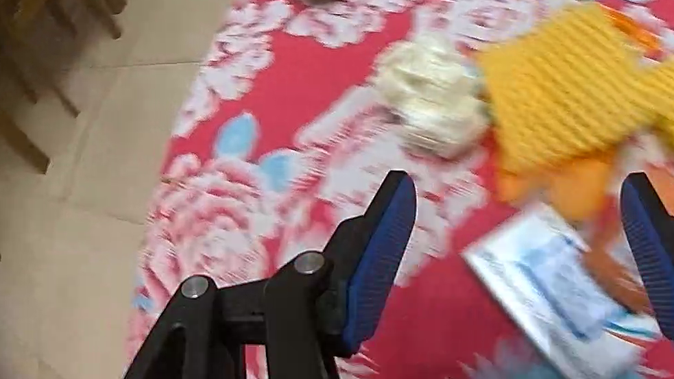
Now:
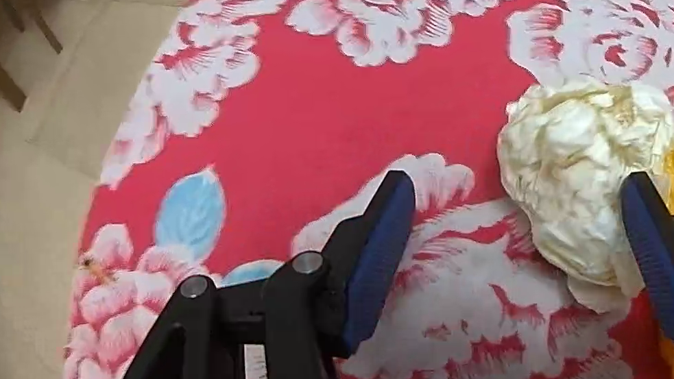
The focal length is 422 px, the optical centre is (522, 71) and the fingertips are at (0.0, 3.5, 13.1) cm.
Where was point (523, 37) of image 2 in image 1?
[423, 20]
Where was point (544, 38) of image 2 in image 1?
[437, 18]
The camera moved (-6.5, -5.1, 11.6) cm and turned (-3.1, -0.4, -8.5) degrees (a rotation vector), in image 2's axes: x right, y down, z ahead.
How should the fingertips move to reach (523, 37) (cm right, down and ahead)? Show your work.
Same point in image 1: (423, 20)
Lens distortion: small
Corrected for the turn = (423, 20) rotated by (3.1, 0.4, 8.5) degrees = (436, -17)
Parallax in x = 436 - 523 = -87 px
Pixels from centre = 436 - 522 = -86 px
Depth = (focal length * move right - pixels from centre * move ahead) / parallax = (422 * (-6.5) - (-86) * 11.6) / (-87) = (-2743 - (-997.6)) / (-87) = -1745.4 / (-87) = 20.1 cm
Right of the camera = (x - centre x) * depth / focal length = (523 - 522) * 20.1 / 422 = 0.0 cm
Down from the camera = (y - centre y) * depth / focal length = (37 - 71) * 20.1 / 422 = -1.6 cm
Offset = (right, down, depth) - fingertips = (0.0, -1.6, 20.1) - (0.0, 3.5, 13.1) = (0.0, -5.1, 7.0) cm
Between the fingers? no
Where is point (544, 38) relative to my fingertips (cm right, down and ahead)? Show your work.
Same point in image 1: (437, 18)
Lens distortion: small
Corrected for the turn = (437, 18) rotated by (3.1, 0.4, 8.5) degrees = (450, -17)
Parallax in x = 450 - 544 = -94 px
Pixels from centre = 450 - 522 = -72 px
Depth = (focal length * move right - pixels from centre * move ahead) / parallax = (422 * (-6.5) - (-72) * 11.6) / (-94) = (-2743 - (-835.2)) / (-94) = -1907.8 / (-94) = 20.3 cm
Right of the camera = (x - centre x) * depth / focal length = (544 - 522) * 20.3 / 422 = 1.1 cm
Down from the camera = (y - centre y) * depth / focal length = (38 - 71) * 20.3 / 422 = -1.6 cm
Offset = (right, down, depth) - fingertips = (1.1, -1.6, 20.3) - (0.0, 3.5, 13.1) = (1.1, -5.1, 7.2) cm
Between the fingers? no
